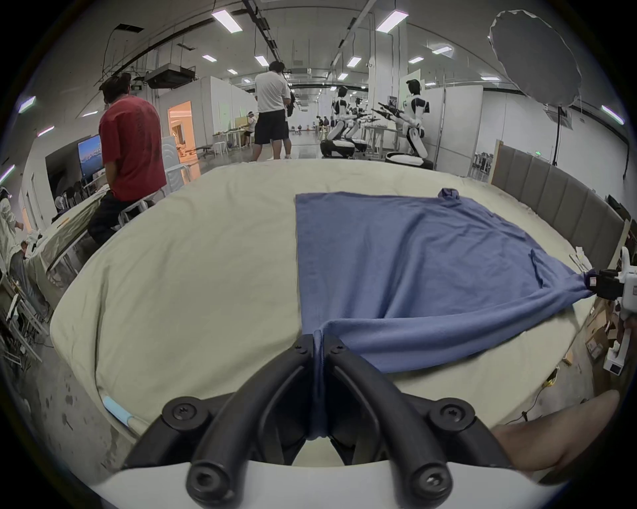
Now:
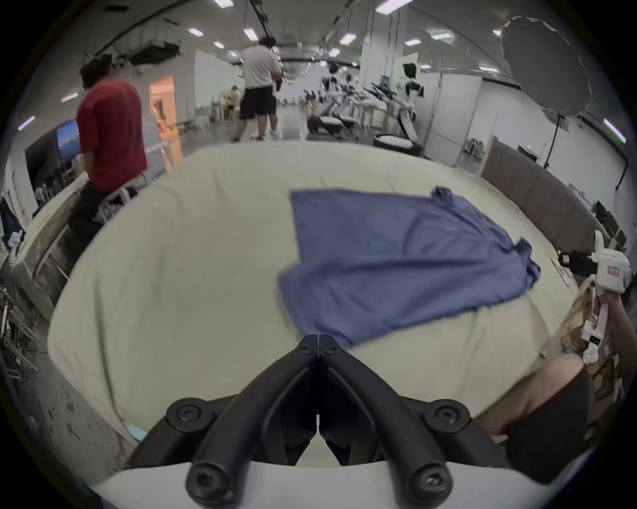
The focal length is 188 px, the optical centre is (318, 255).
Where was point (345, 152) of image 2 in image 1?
[352, 166]
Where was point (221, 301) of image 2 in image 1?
[215, 282]
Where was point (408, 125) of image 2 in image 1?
[418, 142]
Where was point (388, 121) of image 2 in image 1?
[399, 141]
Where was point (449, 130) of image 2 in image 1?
[457, 143]
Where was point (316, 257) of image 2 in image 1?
[313, 246]
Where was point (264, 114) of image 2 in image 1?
[278, 139]
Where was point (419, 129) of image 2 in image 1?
[429, 146]
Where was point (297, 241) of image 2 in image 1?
[296, 234]
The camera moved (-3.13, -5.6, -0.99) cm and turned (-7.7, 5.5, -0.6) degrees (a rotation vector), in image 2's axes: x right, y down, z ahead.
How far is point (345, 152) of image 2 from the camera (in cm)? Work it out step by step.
Match in image 1: (352, 166)
Lens distortion: too large to triangulate
Depth by eye: about 78.1 cm
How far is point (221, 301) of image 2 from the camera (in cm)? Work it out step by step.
Match in image 1: (215, 282)
Lens distortion: too large to triangulate
Depth by eye: about 22.5 cm
